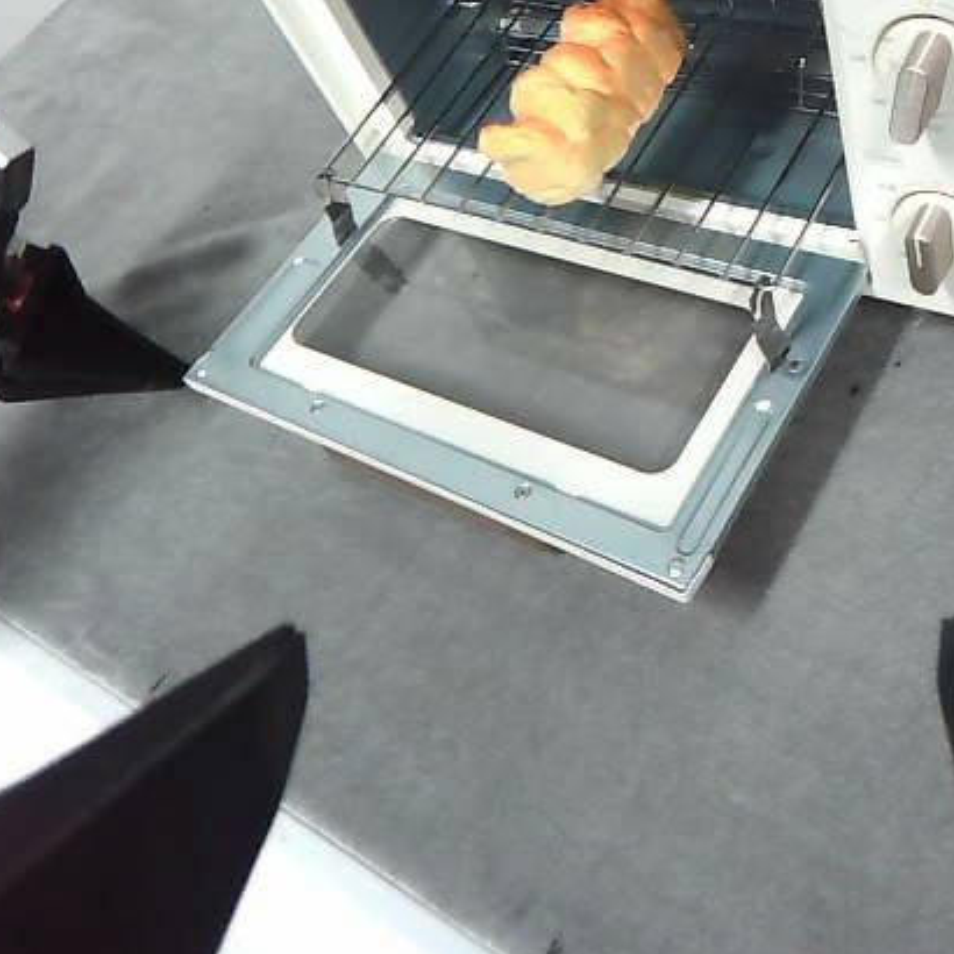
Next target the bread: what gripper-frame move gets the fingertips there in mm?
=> left: 16mm, up: 38mm, forward: 340mm
